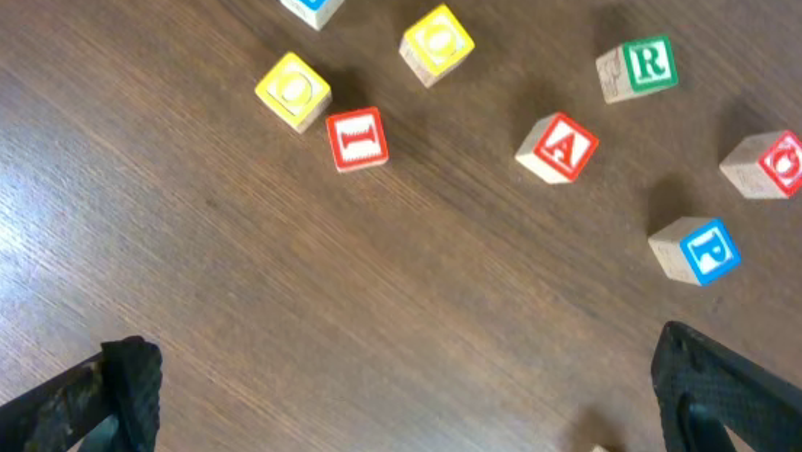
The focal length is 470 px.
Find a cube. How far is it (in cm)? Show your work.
Location: (772, 164)
Opposite edges: (744, 140), (795, 191)
Span in the image = √((795 - 744)² + (191 - 140)²) = 72 px
Actual span ≈ 4.2 cm
Depth = focal length · actual span / span in the image = 470 · 4.2 / 72 = 27.4 cm
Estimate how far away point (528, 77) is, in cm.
30.3
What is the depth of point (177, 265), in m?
0.282
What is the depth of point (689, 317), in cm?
30.8
